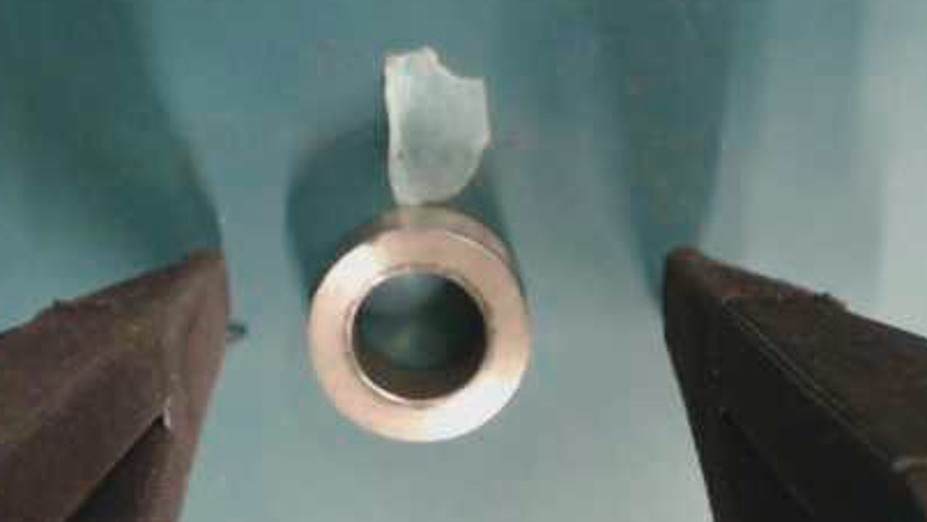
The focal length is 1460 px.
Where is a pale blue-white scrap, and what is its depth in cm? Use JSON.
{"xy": [431, 127], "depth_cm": 16.7}
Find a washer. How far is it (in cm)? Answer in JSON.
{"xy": [422, 323], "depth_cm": 17.2}
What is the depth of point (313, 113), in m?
0.167
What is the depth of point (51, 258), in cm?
17.1
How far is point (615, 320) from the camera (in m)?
0.175
